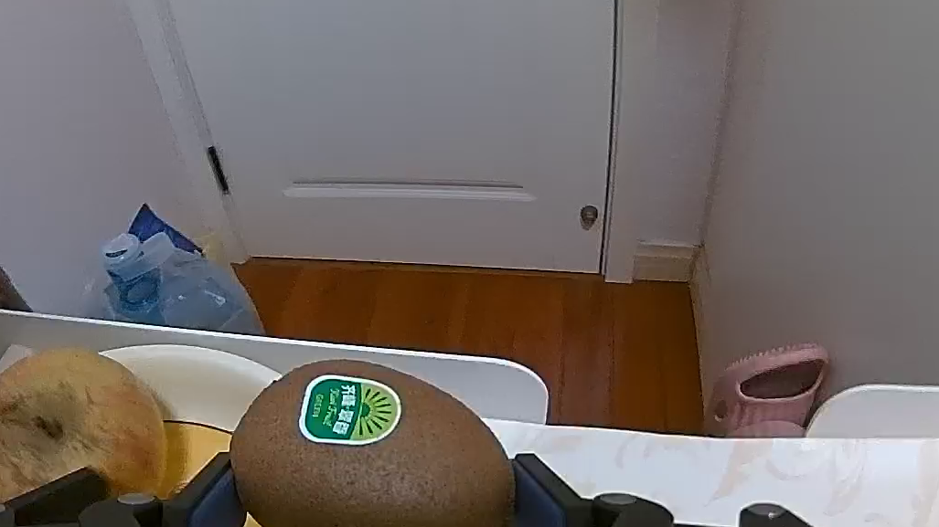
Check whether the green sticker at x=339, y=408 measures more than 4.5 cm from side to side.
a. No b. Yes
a
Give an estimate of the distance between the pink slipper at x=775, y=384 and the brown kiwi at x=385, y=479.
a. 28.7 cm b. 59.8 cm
b
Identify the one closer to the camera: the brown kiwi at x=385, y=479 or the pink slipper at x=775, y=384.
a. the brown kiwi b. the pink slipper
a
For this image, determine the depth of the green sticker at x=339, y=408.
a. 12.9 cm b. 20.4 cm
a
